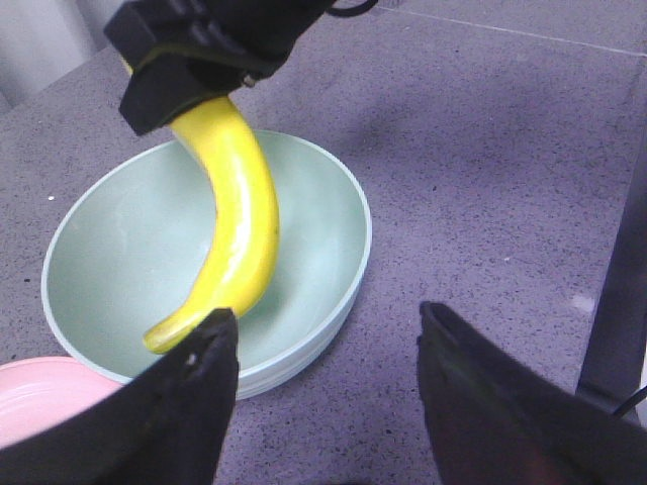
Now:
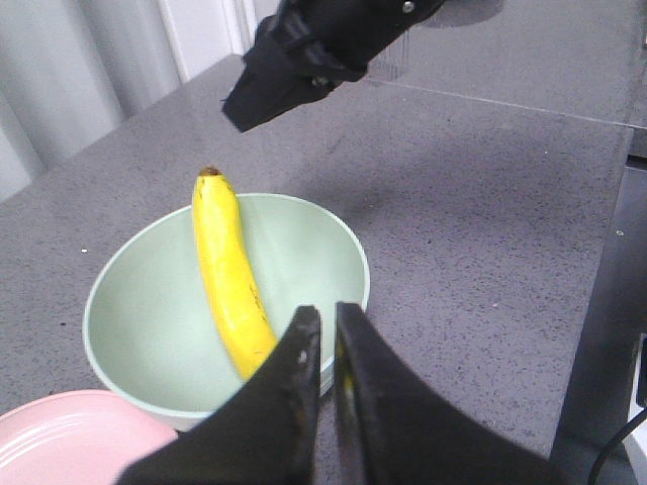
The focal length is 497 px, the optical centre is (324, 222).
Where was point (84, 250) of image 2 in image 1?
[51, 197]
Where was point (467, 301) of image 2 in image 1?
[476, 255]
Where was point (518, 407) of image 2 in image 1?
hidden
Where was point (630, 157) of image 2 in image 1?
out of view
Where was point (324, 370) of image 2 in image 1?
[314, 337]
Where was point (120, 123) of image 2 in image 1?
[91, 56]
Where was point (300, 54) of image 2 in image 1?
moved
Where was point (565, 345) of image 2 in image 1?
[584, 303]
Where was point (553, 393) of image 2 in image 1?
[570, 357]
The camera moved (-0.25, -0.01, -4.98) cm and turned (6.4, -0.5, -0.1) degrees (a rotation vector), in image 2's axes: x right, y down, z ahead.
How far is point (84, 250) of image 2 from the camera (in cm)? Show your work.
In image 1: (51, 197)
Lens distortion: small
Without the rotation = (51, 197) rotated by (-6.4, 0.5, 0.1) degrees = (56, 252)
Parallax in x = 56 − 84 = -28 px
Pixels from centre = 56 − 324 = -268 px
Depth = (focal length × move right − pixels from centre × move ahead) ÷ parallax = (497 × (-0.25) − (-268) × (-4.98)) ÷ (-28) = (-124.25 − 1334.64) ÷ (-28) = -1458.89 ÷ (-28) = 52.1 cm
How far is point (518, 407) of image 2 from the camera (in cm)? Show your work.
In image 1: hidden, so can't triangulate
Depth by eye ≈ 36.4 cm
